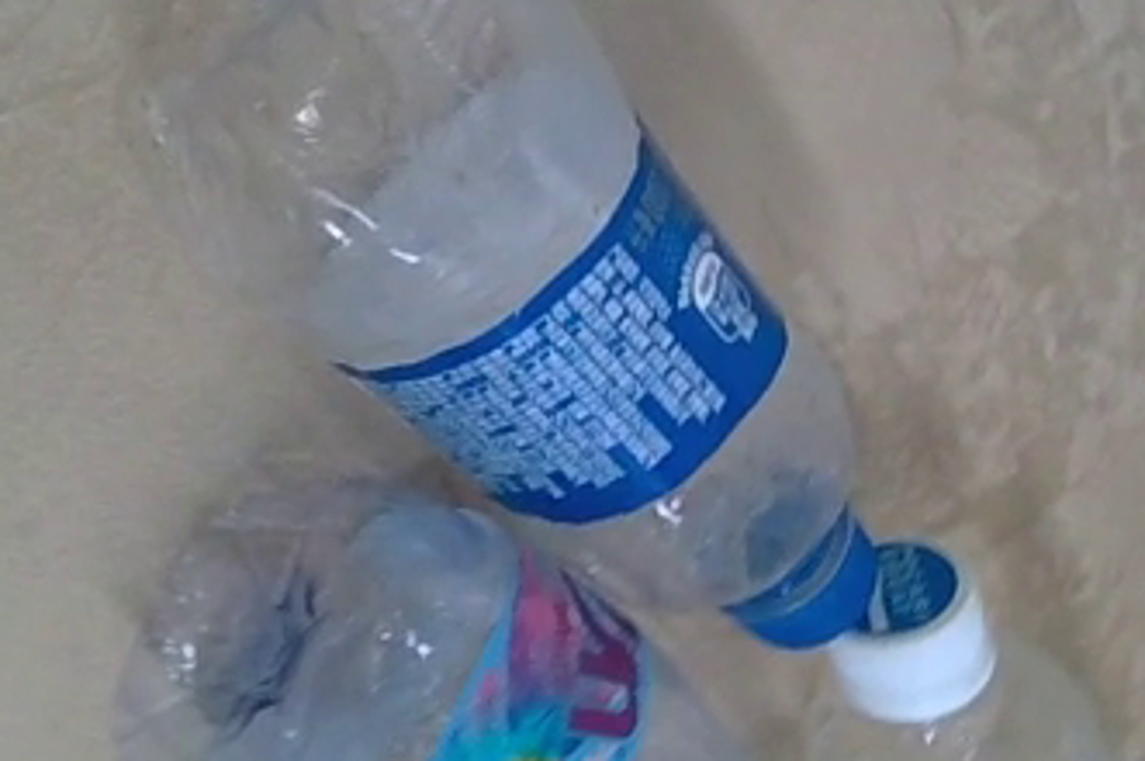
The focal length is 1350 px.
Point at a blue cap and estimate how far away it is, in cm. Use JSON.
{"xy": [825, 596], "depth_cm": 23.8}
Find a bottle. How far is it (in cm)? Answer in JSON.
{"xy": [423, 752], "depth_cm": 19.4}
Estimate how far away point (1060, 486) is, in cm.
32.3
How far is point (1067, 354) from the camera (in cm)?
31.0
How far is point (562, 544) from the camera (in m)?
0.213
